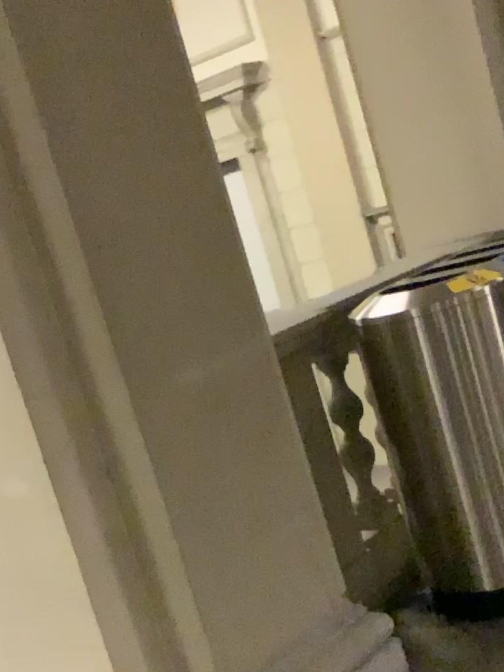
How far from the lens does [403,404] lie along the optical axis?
3.40m

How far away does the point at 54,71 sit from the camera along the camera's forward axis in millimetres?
2619

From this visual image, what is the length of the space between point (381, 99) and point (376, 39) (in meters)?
0.24

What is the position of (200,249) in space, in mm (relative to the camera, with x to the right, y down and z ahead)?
(-132, -218, 2906)

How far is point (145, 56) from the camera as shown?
2.87 metres

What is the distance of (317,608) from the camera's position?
9.99ft

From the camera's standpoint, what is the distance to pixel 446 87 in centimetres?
463

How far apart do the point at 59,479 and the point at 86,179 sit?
2.28 feet

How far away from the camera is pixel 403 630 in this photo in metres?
3.48

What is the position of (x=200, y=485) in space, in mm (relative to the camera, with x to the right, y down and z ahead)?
(-128, 366, 2791)

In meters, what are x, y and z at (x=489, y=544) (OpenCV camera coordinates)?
(0.70, 0.61, 3.35)

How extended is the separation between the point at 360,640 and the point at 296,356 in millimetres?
1046

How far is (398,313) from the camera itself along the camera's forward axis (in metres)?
3.32

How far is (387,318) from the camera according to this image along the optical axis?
3.33 meters

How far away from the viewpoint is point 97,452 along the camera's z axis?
2.72 meters
